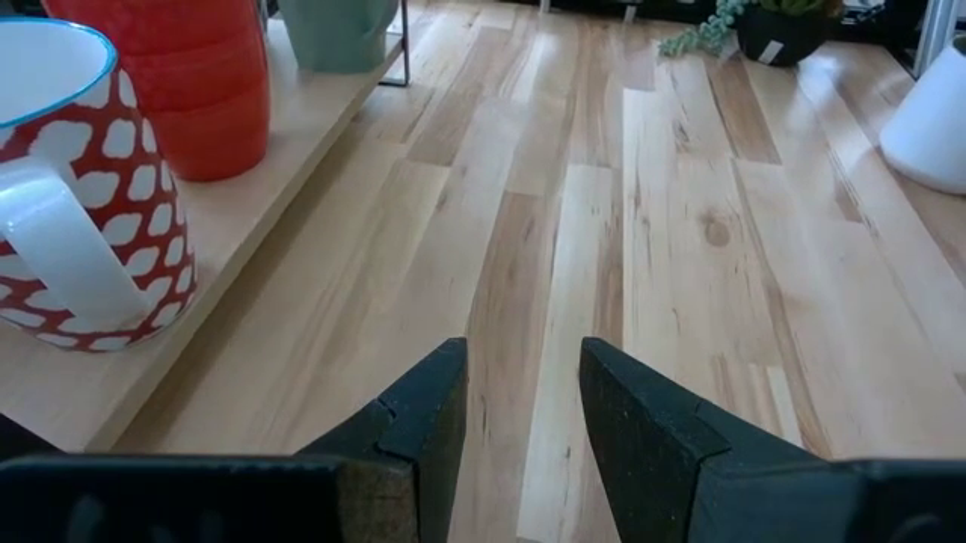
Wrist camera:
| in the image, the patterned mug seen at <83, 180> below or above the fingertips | Above. |
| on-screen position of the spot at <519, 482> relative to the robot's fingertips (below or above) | Below. |
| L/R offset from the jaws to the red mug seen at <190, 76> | Left 16 cm. |
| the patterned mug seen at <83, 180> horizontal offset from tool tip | Left 13 cm. |
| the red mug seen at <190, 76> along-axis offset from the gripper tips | 16 cm. |
